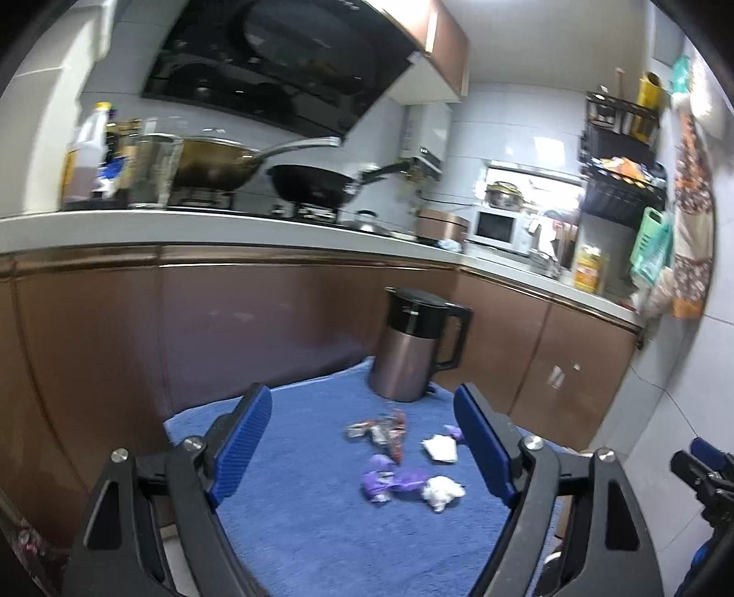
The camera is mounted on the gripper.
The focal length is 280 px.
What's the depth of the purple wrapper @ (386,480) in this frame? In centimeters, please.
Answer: 34.2 centimeters.
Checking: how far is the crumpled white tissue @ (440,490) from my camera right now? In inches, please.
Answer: 13.4 inches.
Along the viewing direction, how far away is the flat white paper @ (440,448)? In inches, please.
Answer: 17.8 inches.
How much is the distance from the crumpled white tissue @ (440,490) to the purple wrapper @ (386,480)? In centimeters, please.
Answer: 8.6 centimeters.
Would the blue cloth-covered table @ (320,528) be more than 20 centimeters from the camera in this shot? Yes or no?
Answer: Yes.
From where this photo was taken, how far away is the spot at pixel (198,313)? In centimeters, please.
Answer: 40.8 centimeters.
